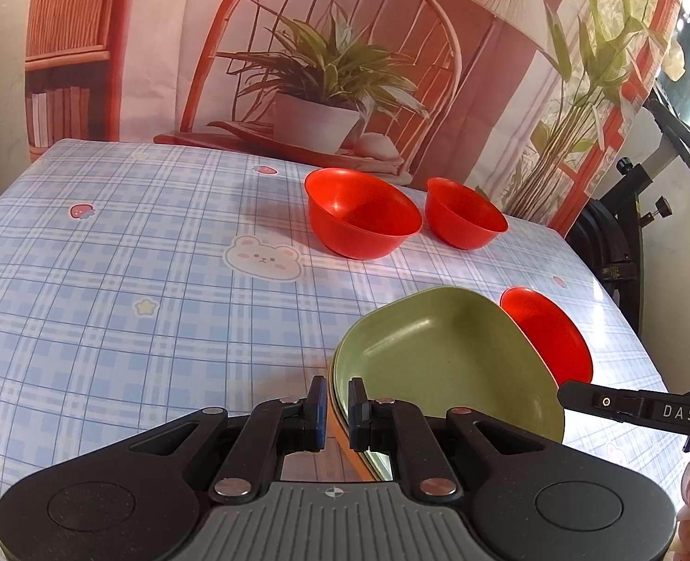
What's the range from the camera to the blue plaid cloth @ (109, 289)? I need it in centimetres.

21.6 cm

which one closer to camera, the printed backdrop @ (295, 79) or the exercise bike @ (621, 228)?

The printed backdrop

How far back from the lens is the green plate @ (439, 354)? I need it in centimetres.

21.5 cm

